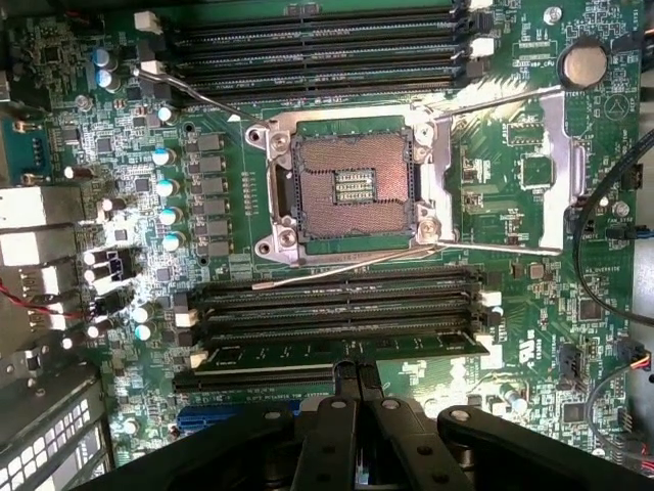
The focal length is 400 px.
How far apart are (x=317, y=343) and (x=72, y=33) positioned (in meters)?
0.192

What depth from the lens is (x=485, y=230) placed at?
0.203 m

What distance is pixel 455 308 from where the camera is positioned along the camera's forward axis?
0.672 ft

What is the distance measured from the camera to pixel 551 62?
0.627 ft

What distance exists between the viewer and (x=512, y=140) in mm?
197

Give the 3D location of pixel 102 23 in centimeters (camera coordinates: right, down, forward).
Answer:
(-10.7, -10.9, 19.0)

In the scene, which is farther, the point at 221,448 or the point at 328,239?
the point at 328,239

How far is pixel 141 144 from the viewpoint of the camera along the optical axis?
198 mm

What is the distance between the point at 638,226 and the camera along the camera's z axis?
7.87 inches

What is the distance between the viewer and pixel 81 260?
0.206 metres

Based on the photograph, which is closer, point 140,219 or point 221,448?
point 221,448

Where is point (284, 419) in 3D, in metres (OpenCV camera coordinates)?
(-0.010, 0.041, 0.098)

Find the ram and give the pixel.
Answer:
(336,354)

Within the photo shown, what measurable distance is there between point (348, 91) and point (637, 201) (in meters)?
0.156

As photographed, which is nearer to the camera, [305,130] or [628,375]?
[305,130]

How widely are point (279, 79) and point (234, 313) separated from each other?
0.118 m

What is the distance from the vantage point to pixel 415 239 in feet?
0.663

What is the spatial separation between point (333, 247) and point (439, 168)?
0.208 feet
